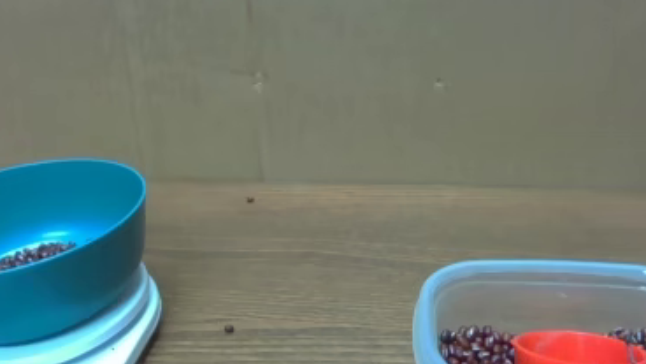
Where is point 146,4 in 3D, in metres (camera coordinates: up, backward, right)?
(0.188, -0.602, -0.187)

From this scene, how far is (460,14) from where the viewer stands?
0.558 meters

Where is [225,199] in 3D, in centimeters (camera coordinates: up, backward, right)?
(-1.9, -62.2, -10.7)

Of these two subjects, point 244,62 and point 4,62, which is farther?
point 4,62

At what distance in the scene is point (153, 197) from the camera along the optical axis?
0.634 m

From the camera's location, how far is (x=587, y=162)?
23.39 inches

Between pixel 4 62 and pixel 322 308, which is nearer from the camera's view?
pixel 322 308

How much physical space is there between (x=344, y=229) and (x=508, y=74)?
22.4 cm

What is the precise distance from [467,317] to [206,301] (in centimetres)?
20.7

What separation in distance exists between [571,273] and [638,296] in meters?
0.038

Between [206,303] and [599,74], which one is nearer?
[206,303]

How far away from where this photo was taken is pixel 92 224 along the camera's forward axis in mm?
450

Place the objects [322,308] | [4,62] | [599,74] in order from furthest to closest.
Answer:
[4,62] > [599,74] > [322,308]

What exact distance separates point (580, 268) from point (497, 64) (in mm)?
288

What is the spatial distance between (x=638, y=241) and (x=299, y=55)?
1.202 ft

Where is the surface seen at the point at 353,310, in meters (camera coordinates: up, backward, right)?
(-0.097, -0.430, 0.023)

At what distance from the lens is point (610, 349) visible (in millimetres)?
307

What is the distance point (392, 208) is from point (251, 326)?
8.86 inches

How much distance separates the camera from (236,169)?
0.662 m

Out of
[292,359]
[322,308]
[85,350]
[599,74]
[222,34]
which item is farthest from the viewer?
[222,34]

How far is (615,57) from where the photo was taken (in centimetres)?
55.0

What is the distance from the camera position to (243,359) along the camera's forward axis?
1.251 feet

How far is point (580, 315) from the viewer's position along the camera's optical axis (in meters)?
0.341
